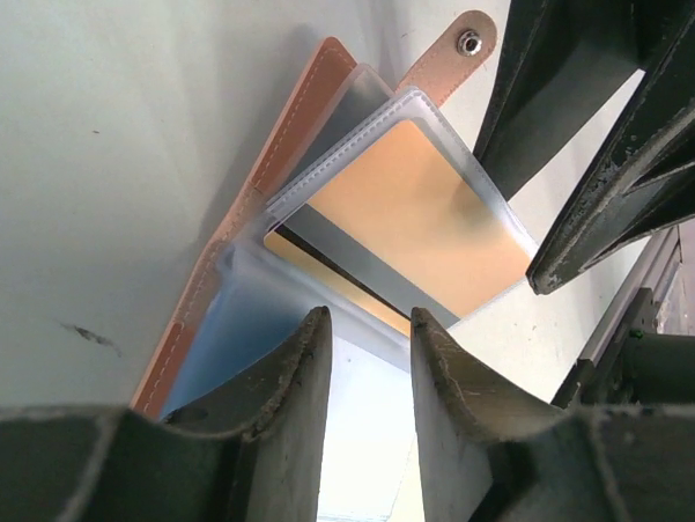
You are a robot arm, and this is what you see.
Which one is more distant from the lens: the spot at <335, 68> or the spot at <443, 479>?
the spot at <335, 68>

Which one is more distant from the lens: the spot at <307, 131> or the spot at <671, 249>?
the spot at <671, 249>

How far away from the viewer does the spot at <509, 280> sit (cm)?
17.2 centimetres

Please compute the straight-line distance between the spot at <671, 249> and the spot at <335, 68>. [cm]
58.1 centimetres

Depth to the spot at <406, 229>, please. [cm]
15.1 centimetres

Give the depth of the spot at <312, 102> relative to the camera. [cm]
16.6 centimetres

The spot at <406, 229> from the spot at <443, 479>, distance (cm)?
8.7 centimetres

